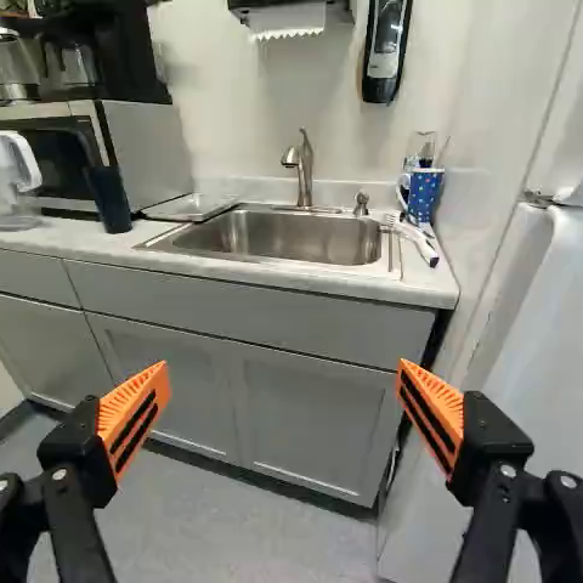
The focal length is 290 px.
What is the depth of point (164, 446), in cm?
110.0
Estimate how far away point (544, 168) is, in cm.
29.3
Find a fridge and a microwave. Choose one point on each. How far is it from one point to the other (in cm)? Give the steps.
Fridge: at (559, 343), depth ≈ 32.8 cm
Microwave: at (84, 139), depth ≈ 77.8 cm
Difference across the image ≈ 98.4 cm
Depth difference = 77.8 − 32.8 = 45.0 cm
Total distance = √(difference across the image² + depth difference²) = √(98.4² + 45.0²) = 108.2 cm
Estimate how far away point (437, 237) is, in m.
0.77
